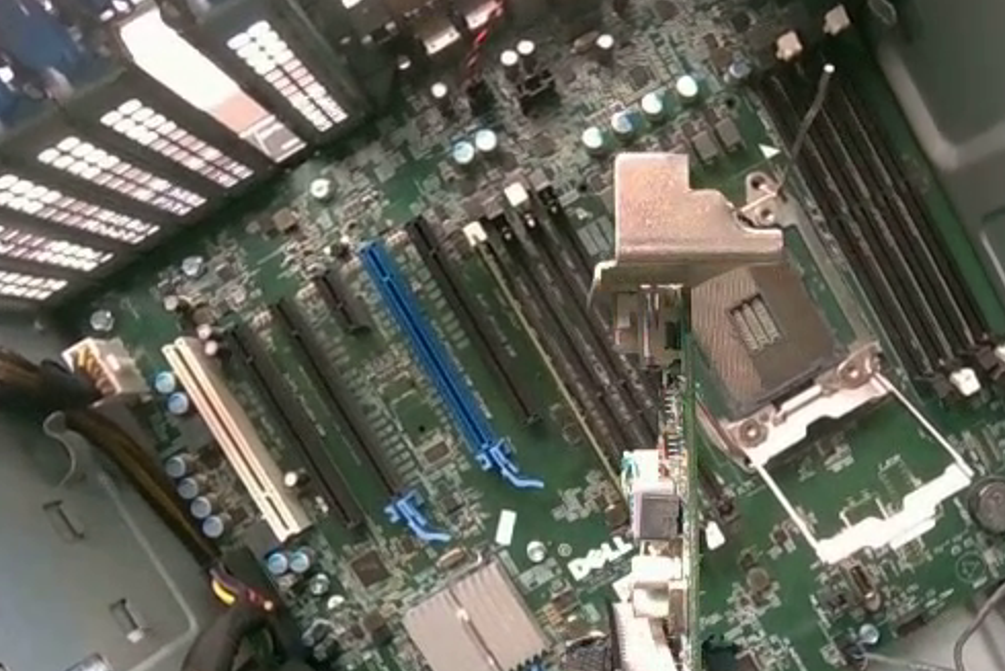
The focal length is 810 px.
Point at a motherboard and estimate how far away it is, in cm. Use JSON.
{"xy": [400, 407], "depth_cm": 31.8}
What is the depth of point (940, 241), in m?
0.31
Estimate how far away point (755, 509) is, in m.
0.33
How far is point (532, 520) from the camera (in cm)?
32.3
